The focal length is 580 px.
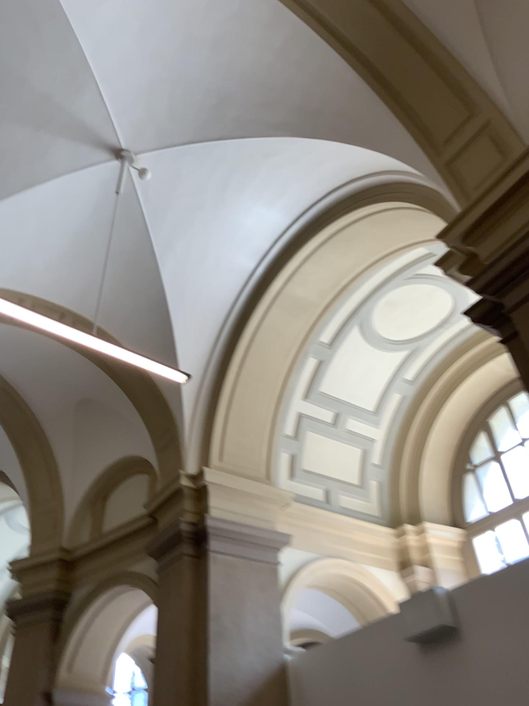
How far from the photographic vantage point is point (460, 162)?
3.98 meters

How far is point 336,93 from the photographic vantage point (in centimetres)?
459

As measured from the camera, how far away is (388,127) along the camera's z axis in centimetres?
440

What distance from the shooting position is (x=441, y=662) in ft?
13.4

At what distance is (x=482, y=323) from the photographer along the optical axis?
369 centimetres

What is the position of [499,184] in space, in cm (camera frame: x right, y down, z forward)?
(141, -101, 355)

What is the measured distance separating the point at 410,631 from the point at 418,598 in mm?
251

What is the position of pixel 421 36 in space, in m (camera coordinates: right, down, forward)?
(1.09, -2.20, 4.09)

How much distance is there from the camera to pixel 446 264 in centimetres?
386

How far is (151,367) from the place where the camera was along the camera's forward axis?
4160 millimetres

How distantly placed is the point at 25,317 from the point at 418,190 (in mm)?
2992

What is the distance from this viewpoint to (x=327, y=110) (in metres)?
4.68

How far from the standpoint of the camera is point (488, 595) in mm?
4012

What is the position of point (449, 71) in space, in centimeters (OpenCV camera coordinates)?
(126, -192, 402)
